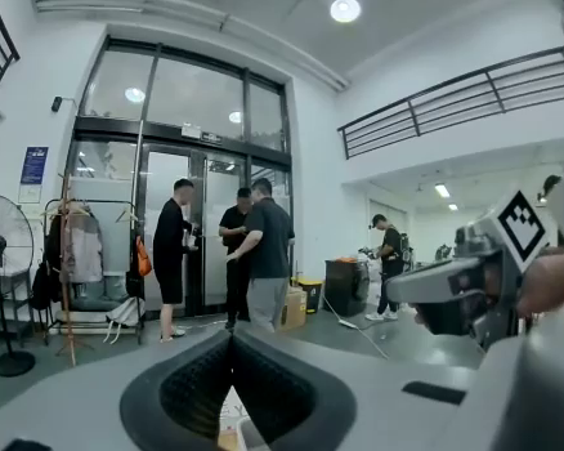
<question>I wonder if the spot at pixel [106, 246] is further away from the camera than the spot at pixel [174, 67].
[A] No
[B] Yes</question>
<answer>[A]</answer>
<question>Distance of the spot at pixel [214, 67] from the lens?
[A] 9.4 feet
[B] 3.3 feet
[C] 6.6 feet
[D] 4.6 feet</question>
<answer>[A]</answer>
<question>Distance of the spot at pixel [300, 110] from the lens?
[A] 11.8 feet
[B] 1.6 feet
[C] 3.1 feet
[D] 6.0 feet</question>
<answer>[A]</answer>
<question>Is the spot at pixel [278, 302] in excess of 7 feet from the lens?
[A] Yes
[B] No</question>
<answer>[B]</answer>
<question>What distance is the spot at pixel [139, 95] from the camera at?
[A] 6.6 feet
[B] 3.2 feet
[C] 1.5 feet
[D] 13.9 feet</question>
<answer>[A]</answer>
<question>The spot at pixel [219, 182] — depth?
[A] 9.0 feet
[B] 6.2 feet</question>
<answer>[A]</answer>
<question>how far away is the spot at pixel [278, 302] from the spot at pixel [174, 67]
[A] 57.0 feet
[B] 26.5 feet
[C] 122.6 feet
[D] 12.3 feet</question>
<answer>[D]</answer>
